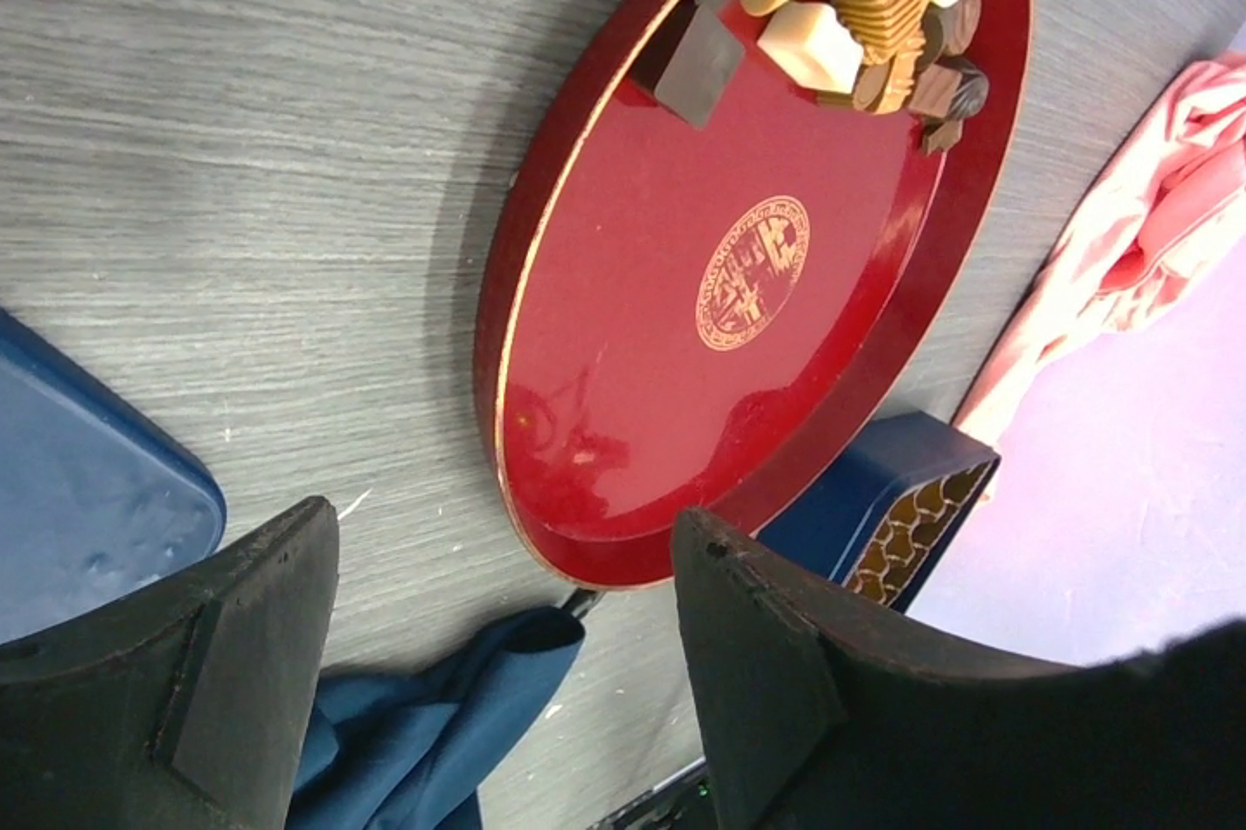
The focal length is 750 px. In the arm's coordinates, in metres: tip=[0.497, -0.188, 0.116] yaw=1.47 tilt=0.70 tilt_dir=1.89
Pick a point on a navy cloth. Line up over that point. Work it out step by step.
Navy cloth: pixel (409, 735)
Where the gripper would land: (304, 336)
Gap right in the picture ≈ 0.005 m
Gap up in the picture ≈ -0.173 m
Picture right, in the arm's axes = (cos(yaw), sin(yaw)) = (cos(1.47), sin(1.47)) = (0.101, 0.995)
Picture up, in the arm's axes = (-sin(yaw), cos(yaw)) = (-0.995, 0.101)
Move = gap right × picture right + gap up × picture up = 0.005 × (0.101, 0.995) + (-0.173) × (-0.995, 0.101) = (0.173, -0.012) m
New position = tip + move = (0.497, -0.188) + (0.173, -0.012) = (0.670, -0.200) m
Distance to move = √(0.173² + (-0.012)²) = 0.173 m
Already lined up (within 0.02 m)? 0.173 ≥ 0.02, so no
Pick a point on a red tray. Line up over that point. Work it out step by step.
Red tray: pixel (689, 362)
Where the gripper would land: (304, 336)
Gap right in the picture ≈ 0.167 m
Gap up in the picture ≈ -0.065 m
Picture right, in the arm's axes = (cos(yaw), sin(yaw)) = (cos(1.47), sin(1.47)) = (0.101, 0.995)
Picture up, in the arm's axes = (-sin(yaw), cos(yaw)) = (-0.995, 0.101)
Move = gap right × picture right + gap up × picture up = 0.167 × (0.101, 0.995) + (-0.065) × (-0.995, 0.101) = (0.082, 0.160) m
New position = tip + move = (0.497, -0.188) + (0.082, 0.160) = (0.579, -0.028) m
Distance to move = √(0.082² + 0.160²) = 0.180 m
Already lined up (within 0.02 m)? 0.180 ≥ 0.02, so no
